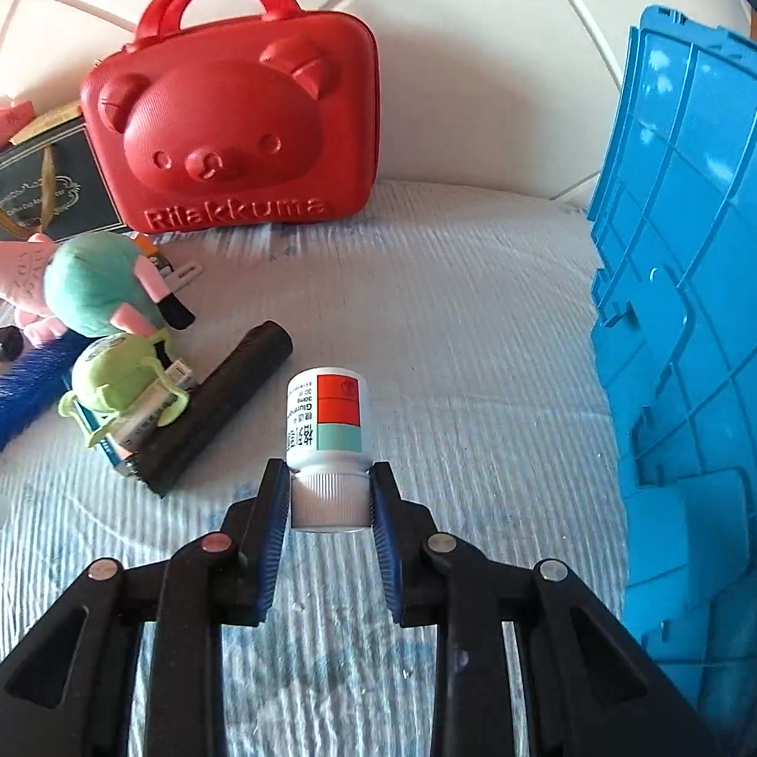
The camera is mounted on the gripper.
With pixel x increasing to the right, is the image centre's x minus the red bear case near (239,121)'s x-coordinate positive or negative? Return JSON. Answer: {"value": "positive"}
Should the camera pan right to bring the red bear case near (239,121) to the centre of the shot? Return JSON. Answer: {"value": "no"}
